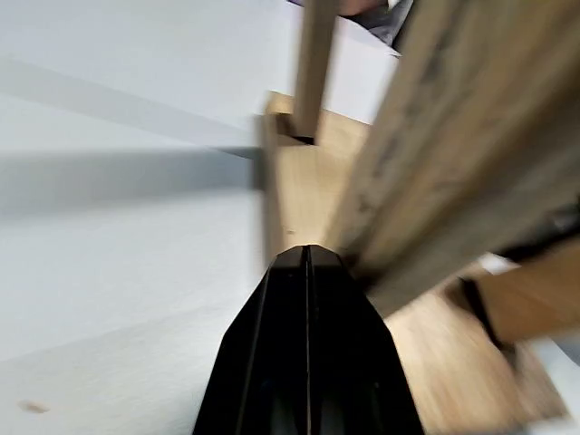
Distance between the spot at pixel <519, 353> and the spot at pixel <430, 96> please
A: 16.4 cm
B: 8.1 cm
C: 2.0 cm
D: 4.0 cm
A

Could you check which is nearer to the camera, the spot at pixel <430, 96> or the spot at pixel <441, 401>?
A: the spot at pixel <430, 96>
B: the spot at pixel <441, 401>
A

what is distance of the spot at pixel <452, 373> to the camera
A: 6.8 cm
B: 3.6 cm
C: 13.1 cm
C

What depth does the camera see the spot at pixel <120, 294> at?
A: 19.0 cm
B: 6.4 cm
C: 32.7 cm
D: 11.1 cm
D

